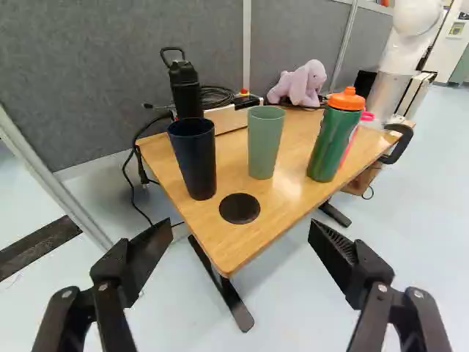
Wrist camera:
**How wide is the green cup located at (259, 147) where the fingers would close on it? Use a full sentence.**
The breadth of the green cup located at (259, 147) is about 7.3 cm.

